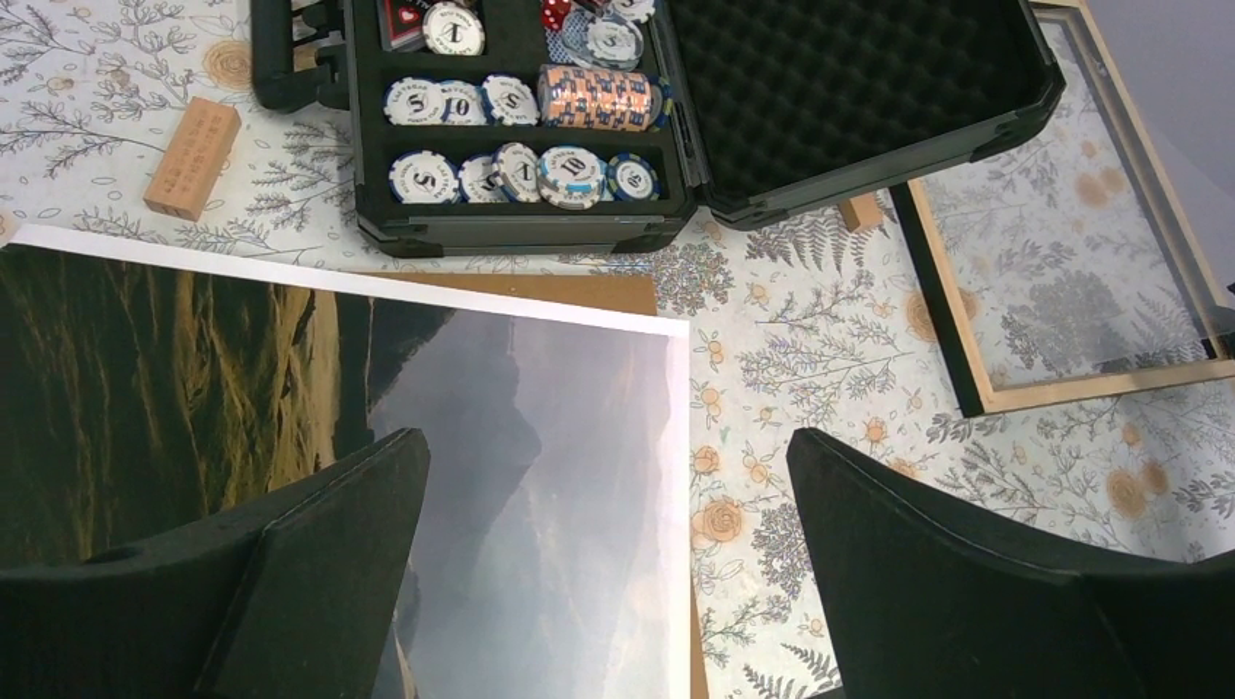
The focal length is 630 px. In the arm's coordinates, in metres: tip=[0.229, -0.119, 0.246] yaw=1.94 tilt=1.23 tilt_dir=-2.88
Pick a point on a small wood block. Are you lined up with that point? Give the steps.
Small wood block: pixel (178, 192)
Going straight down, the gripper lands at: (500, 517)
Error right in the image ≈ -0.197 m
Error up in the image ≈ 0.174 m
Image right, in the arm's axes = (cos(yaw), sin(yaw)) = (cos(1.94), sin(1.94)) = (-0.361, 0.933)
Image up, in the arm's axes = (-sin(yaw), cos(yaw)) = (-0.933, -0.361)
Move = error right × image right + error up × image up = -0.197 × (-0.361, 0.933) + 0.174 × (-0.933, -0.361) = (-0.091, -0.247) m
Goal = tip + move = (0.229, -0.119) + (-0.091, -0.247) = (0.138, -0.366) m
Length of the move = √((-0.091)² + (-0.247)²) = 0.263 m
Lined up (within 0.02 m)? 0.263 ≥ 0.02, so no
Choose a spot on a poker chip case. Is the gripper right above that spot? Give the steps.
Poker chip case: pixel (842, 95)
Going straight down, the gripper lands at: (500, 517)
Error right in the image ≈ 0.188 m
Error up in the image ≈ 0.262 m
Image right, in the arm's axes = (cos(yaw), sin(yaw)) = (cos(1.94), sin(1.94)) = (-0.361, 0.933)
Image up, in the arm's axes = (-sin(yaw), cos(yaw)) = (-0.933, -0.361)
Move = error right × image right + error up × image up = 0.188 × (-0.361, 0.933) + 0.262 × (-0.933, -0.361) = (-0.312, 0.081) m
Goal = tip + move = (0.229, -0.119) + (-0.312, 0.081) = (-0.083, -0.038) m
Length of the move = √((-0.312)² + 0.081²) = 0.322 m
Lined up (within 0.02 m)? 0.322 ≥ 0.02, so no
